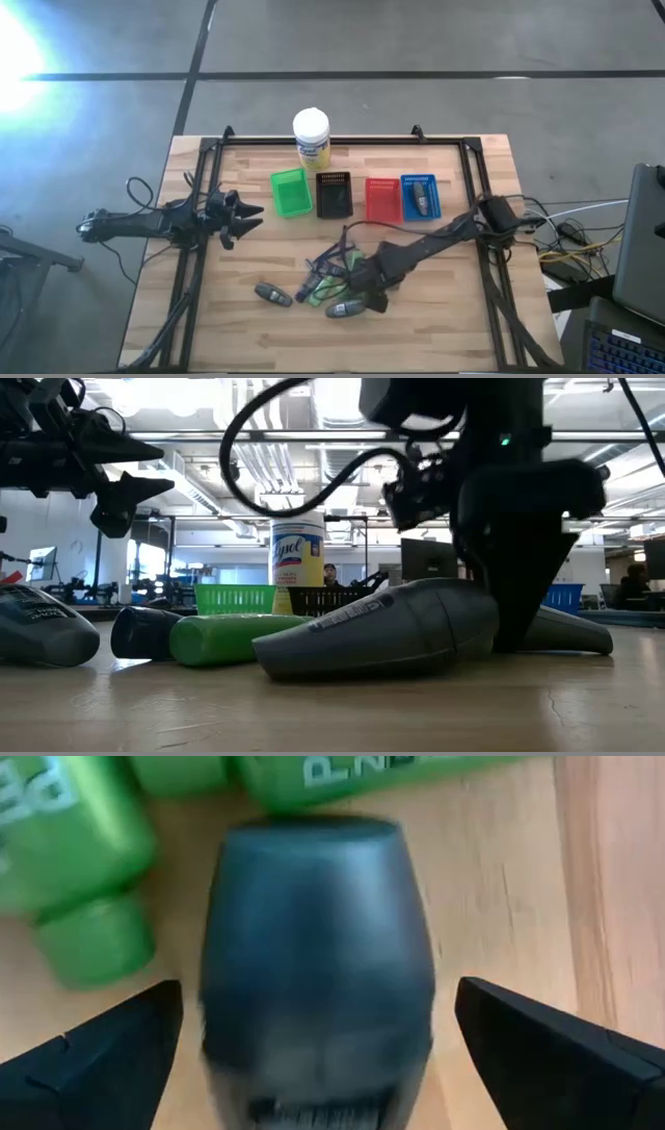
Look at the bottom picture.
Operator: For the gripper to line up with the dark grey tube at (317, 958), what vertical move in the gripper's frame is needed? I need it in millimetres.
Robot: Should be 25 mm up.
Operator: How far is the dark grey tube at (317, 958) from where the picture was taken? I need it in millimetres.
Robot: 75 mm.
